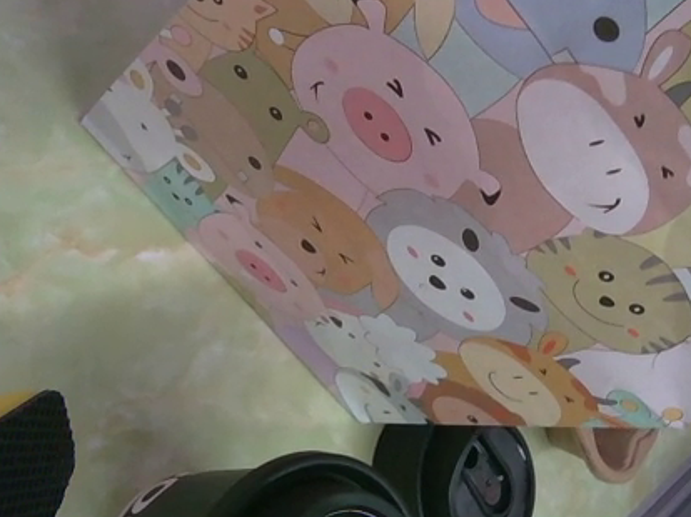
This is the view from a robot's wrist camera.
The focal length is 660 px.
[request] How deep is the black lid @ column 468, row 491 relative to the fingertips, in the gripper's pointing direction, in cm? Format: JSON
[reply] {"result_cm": 14}
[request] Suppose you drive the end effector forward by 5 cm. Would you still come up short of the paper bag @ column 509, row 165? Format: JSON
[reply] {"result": true}
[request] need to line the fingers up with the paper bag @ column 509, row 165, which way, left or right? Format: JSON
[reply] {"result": "right"}
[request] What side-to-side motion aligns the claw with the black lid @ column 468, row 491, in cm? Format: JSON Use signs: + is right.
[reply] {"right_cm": 4}
